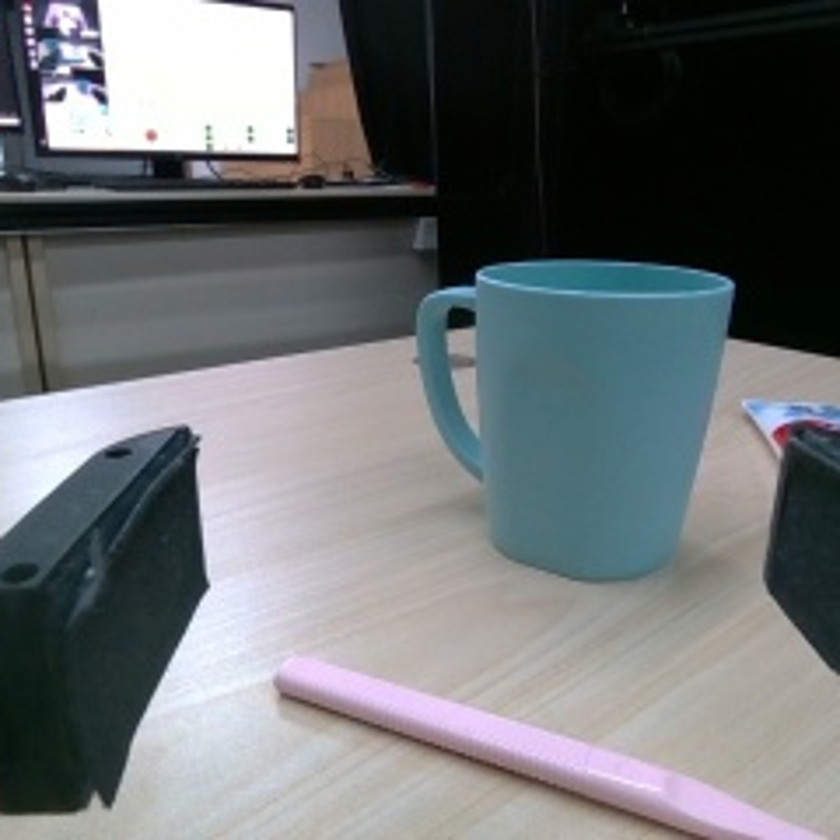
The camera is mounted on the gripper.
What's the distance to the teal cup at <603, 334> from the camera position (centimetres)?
22.9 centimetres.
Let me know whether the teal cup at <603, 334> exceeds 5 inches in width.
No.
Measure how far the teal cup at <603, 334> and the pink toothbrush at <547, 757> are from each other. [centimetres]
12.0 centimetres.
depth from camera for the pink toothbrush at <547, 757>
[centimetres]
17.7 centimetres.
